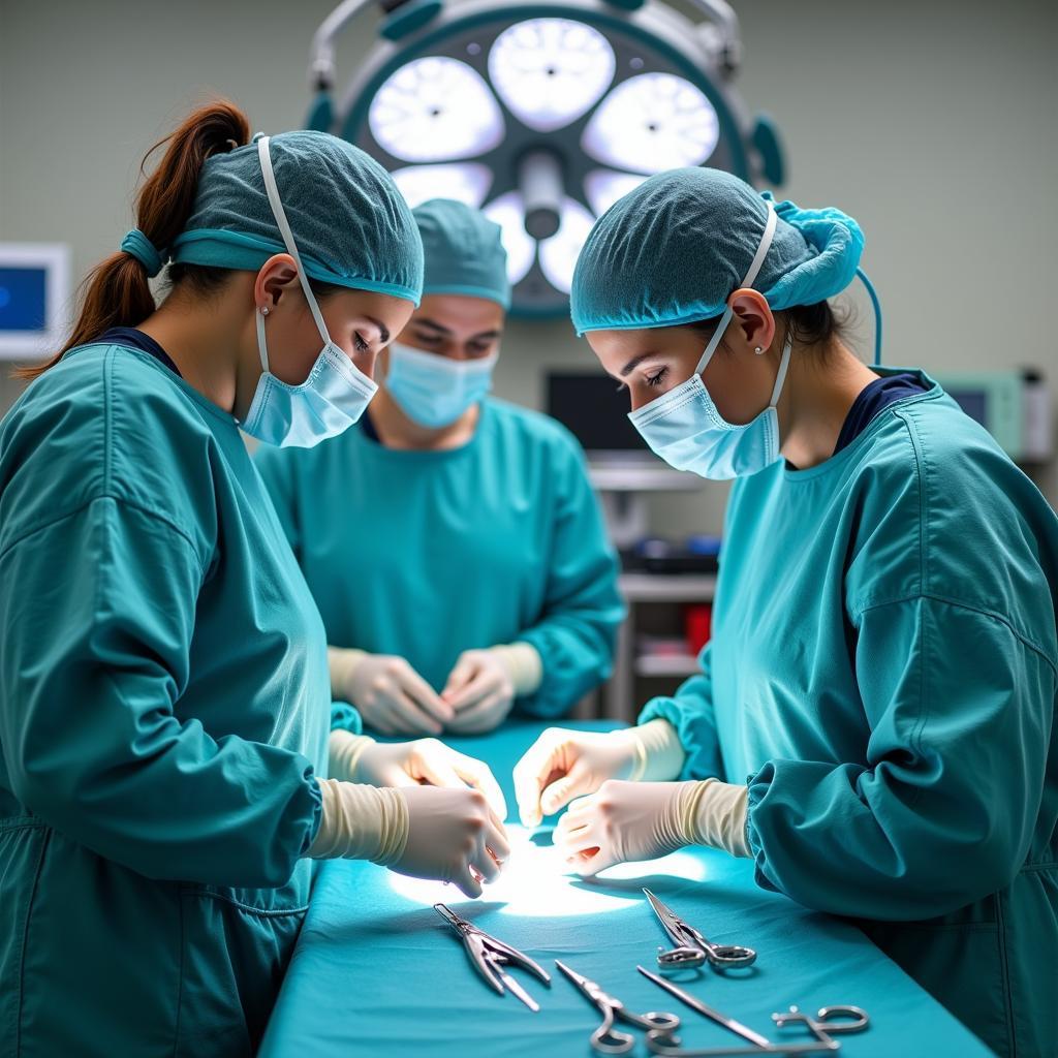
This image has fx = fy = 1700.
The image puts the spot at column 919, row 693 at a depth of 1.19 meters.
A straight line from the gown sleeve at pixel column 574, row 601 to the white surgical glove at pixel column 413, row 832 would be 0.76 meters long.
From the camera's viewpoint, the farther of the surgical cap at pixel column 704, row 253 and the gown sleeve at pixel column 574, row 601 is the gown sleeve.
